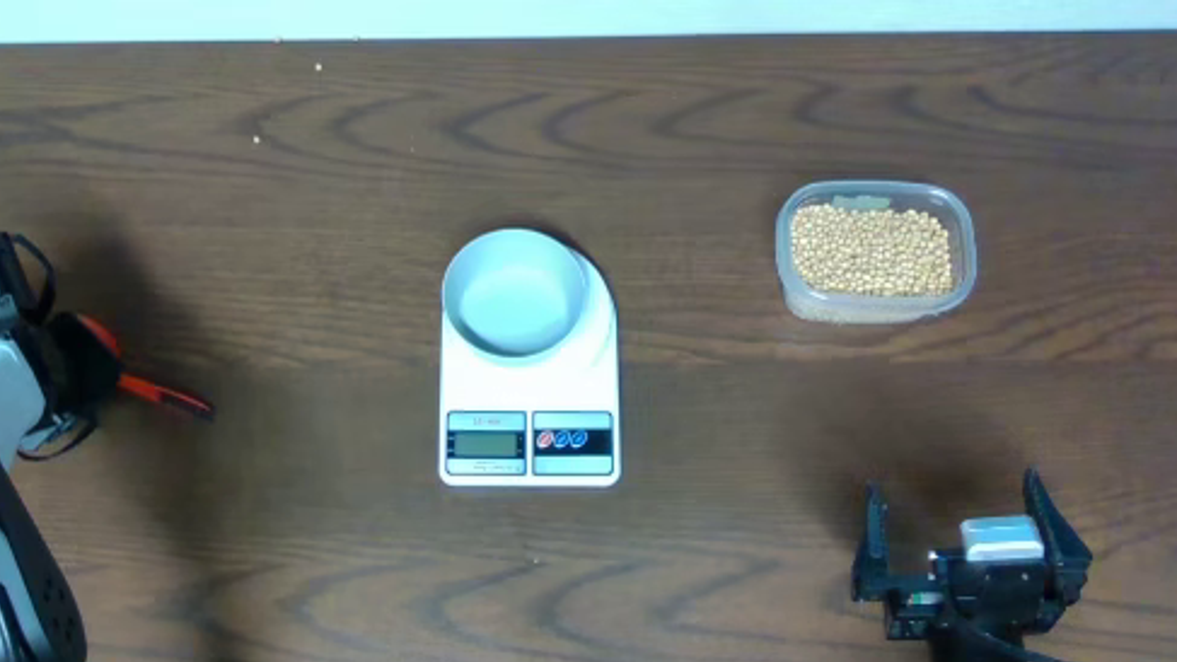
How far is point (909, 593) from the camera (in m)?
0.695
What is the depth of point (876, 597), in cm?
73.2
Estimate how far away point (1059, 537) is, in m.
0.691
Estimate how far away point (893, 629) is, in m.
0.726
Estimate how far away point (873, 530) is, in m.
0.729
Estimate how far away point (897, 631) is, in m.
0.731
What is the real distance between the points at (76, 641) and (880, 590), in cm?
49.4
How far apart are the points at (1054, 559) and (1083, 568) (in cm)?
1.7
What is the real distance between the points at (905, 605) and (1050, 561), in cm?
10.1
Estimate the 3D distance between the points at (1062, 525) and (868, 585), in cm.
12.5
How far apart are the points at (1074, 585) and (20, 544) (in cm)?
62.1
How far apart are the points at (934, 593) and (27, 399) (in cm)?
57.2
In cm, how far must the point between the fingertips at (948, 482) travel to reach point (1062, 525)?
7.7
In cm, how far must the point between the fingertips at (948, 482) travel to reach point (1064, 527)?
7.9
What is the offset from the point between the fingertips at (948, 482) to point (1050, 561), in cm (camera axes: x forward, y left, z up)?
-4.6, -4.5, -4.9
